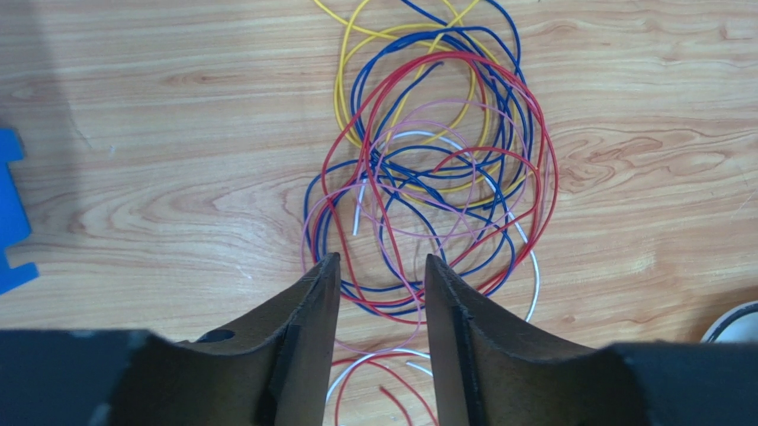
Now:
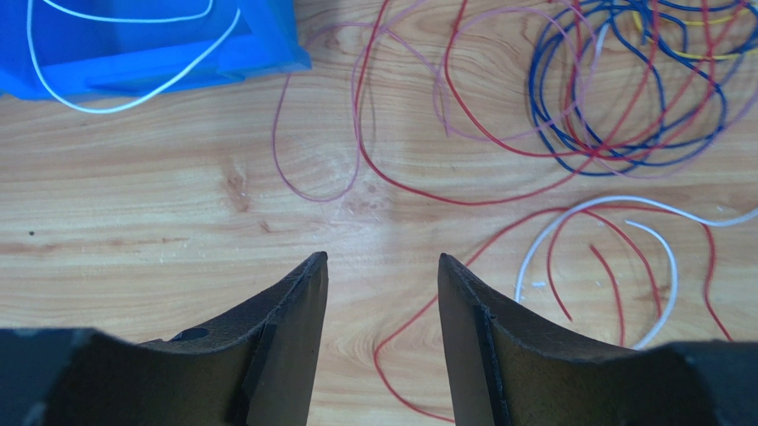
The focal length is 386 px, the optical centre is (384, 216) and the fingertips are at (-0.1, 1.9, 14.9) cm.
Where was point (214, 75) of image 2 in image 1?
out of view
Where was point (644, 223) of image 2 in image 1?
[420, 362]
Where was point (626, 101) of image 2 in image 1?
[379, 265]
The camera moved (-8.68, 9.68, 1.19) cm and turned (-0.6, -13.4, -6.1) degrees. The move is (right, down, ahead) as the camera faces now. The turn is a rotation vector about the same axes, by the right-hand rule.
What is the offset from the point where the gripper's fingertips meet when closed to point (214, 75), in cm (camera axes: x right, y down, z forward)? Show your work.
In image 1: out of view, so can't triangulate
Depth ≈ 20.8 cm
Right of the camera ≈ -9.3 cm
Down from the camera ≈ -7.7 cm
Offset = (right, down, depth) - fingertips = (-9.3, -7.7, 20.8) - (-0.1, 1.9, 14.9) = (-9.2, -9.6, 5.9) cm
Between the fingers? no
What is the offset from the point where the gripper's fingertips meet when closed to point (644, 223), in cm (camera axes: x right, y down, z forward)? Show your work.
In image 1: (420, 362)
Lens distortion: small
Without the rotation = (420, 362) rotated by (0.6, 13.4, 6.1) degrees = (498, 372)
Parallax in y = 372 - 223 = 149 px
Pixels from centre = 372 - 216 = 156 px
Depth = (focal length * move down - pixels from centre * move ahead) / parallax = (386 * 9.68 - 156 * 1.19) / 149 = (3736.48 - 185.64) / 149 = 3550.84 / 149 = 23.8 cm
Right of the camera ≈ 16.2 cm
Down from the camera ≈ 0.4 cm
Offset = (right, down, depth) - fingertips = (16.2, 0.4, 23.8) - (-0.1, 1.9, 14.9) = (16.3, -1.5, 8.9) cm
Between the fingers? no
